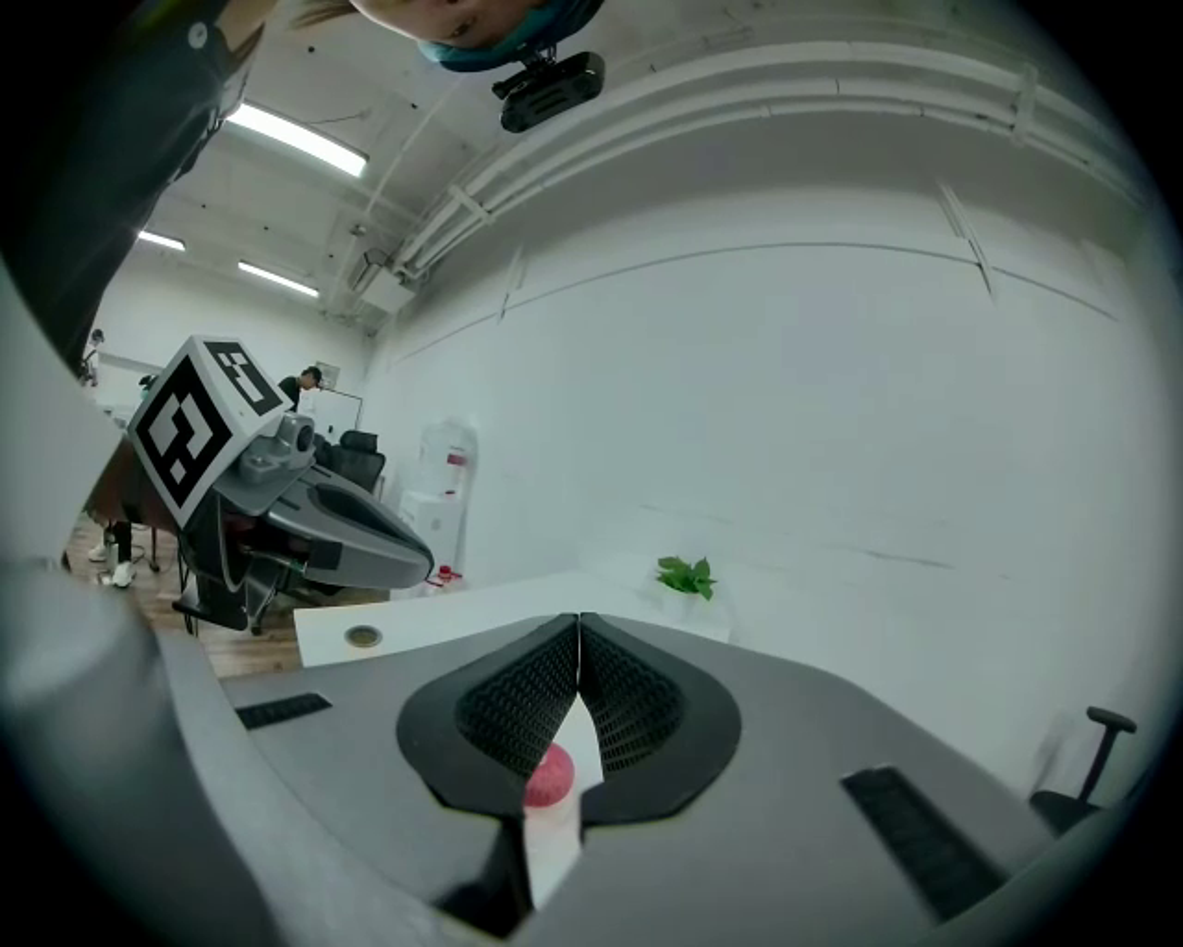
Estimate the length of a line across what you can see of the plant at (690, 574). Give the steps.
True span ≈ 17.6 cm
Opposite edges: (659, 565), (716, 582)
Span in pixels = √((716 − 659)² + (582 − 565)²) = 59 px
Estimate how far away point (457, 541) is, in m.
1.538
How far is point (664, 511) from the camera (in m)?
0.929
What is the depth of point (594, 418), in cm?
113.4
